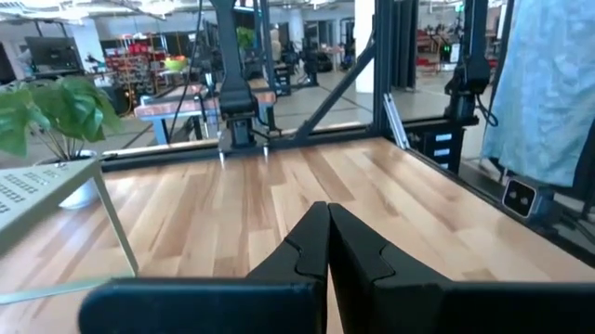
(1) Taking 30 cm as the threshold, is the surface at (x=97, y=104) beyond it from the camera?
Solution: yes
(2) Compute the norm of the vector from the surface at (x=36, y=268) to the surface at (x=94, y=113). Answer in cm. A rough figure will do.
Solution: 26 cm
(3) Compare the depth of the surface at (x=264, y=145) and the surface at (x=36, y=268). Which is farther?
Solution: the surface at (x=264, y=145)
(4) Can you see whether the surface at (x=534, y=191) or the surface at (x=397, y=254) is farther from the camera?
Solution: the surface at (x=534, y=191)
(5) How much distance separates the camera from the surface at (x=94, y=113), in cm? A rough figure will do.
Solution: 51 cm
